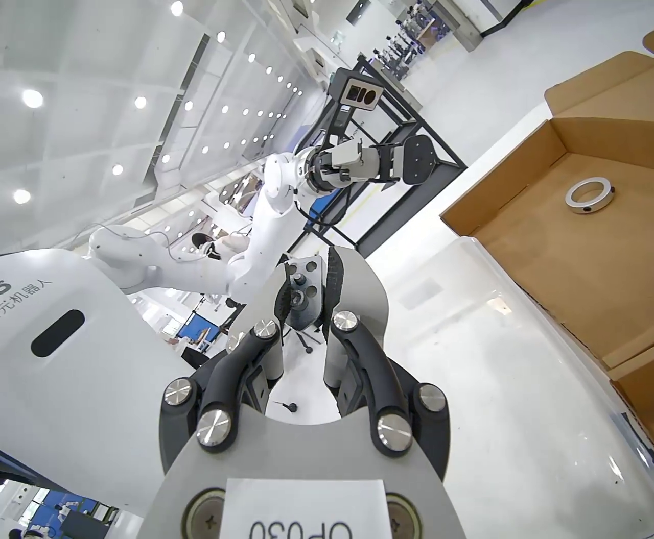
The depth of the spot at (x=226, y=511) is 4.6 cm.
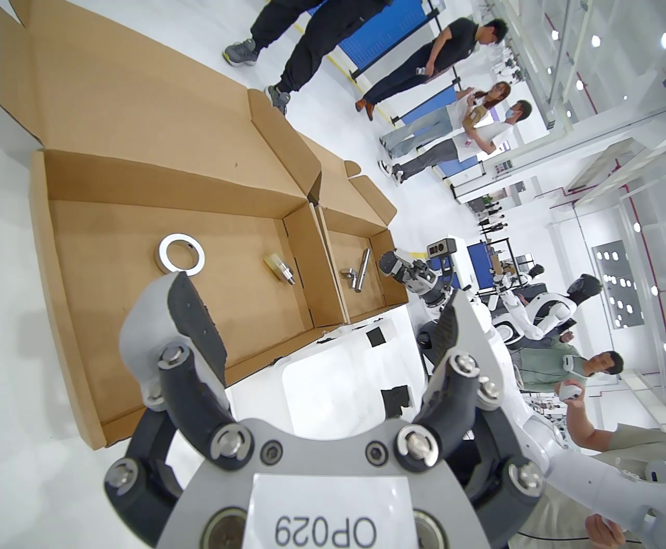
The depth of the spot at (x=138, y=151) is 22.4 cm.
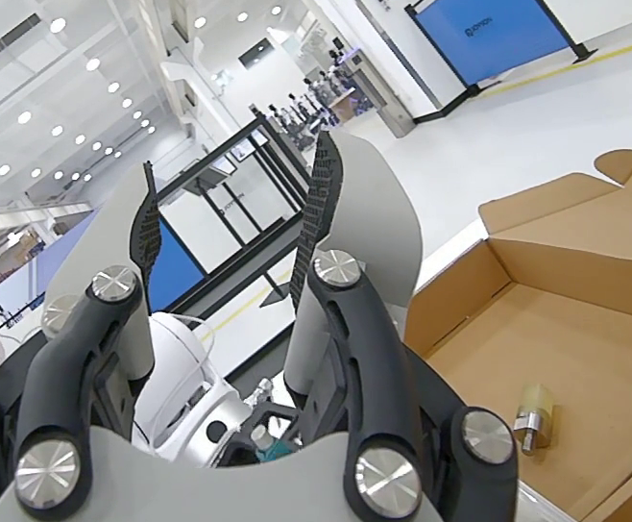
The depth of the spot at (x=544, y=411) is 44.5 cm.
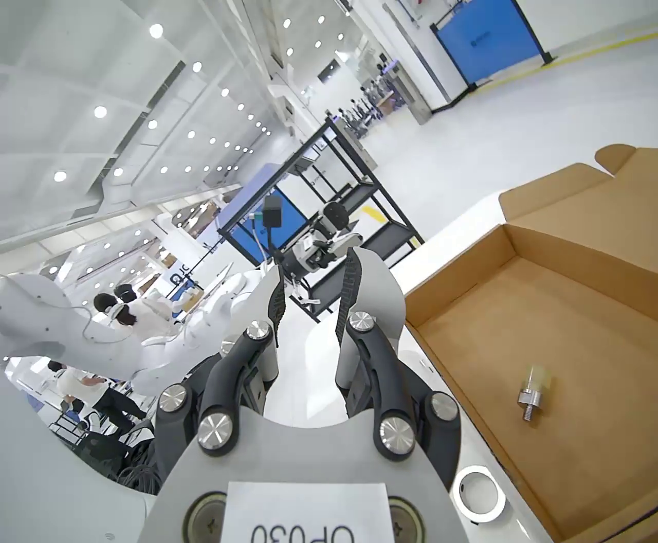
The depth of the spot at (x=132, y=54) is 294.3 cm.
